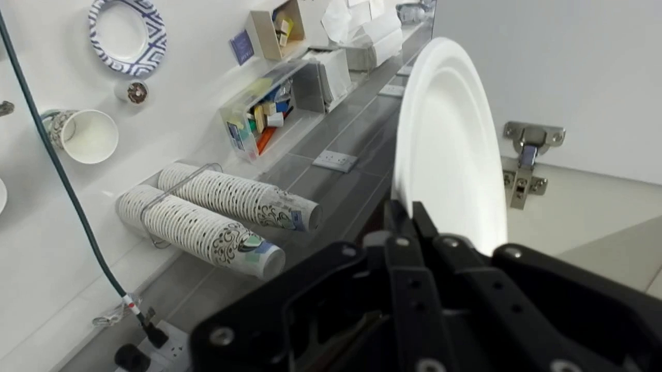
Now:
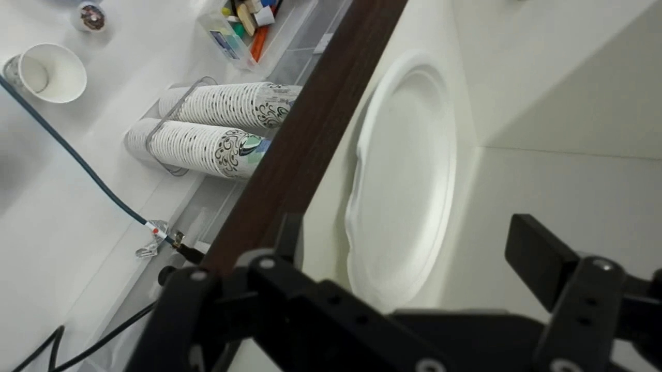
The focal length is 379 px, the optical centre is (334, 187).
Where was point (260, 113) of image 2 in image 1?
[261, 212]
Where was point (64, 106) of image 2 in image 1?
[77, 159]
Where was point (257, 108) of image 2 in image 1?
[260, 207]
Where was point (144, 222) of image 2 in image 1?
[122, 293]
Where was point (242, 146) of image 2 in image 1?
[242, 243]
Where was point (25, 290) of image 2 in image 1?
out of view
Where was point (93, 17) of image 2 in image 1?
[137, 93]
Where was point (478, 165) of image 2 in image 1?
hidden
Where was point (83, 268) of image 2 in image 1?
[24, 323]
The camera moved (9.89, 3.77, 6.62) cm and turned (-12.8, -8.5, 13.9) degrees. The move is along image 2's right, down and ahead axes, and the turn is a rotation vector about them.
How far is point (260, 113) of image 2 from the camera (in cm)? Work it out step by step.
Same point in image 1: (261, 212)
Lens distortion: small
With the camera's turn undone = (261, 212) rotated by (12.8, 8.5, -13.9) degrees = (315, 138)
Shift in x = 315 - 260 = 55 px
Pixels from centre = 315 - 334 = -19 px
Depth = (focal length * move right - pixels from centre * move ahead) / shift = (379 * 9.89 - (-19) * 6.62) / 55 = (3748.31 - (-125.78)) / 55 = 3874.09 / 55 = 70.4 cm
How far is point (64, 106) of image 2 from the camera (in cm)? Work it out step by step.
Same point in image 1: (77, 159)
Lens distortion: small
With the camera's turn undone = (77, 159) rotated by (12.8, 8.5, -13.9) degrees = (138, 131)
Shift in x = 138 - 64 = 74 px
Pixels from centre = 138 - 334 = -196 px
Depth = (focal length * move right - pixels from centre * move ahead) / shift = (379 * 9.89 - (-196) * 6.62) / 74 = (3748.31 - (-1297.52)) / 74 = 5045.83 / 74 = 68.2 cm
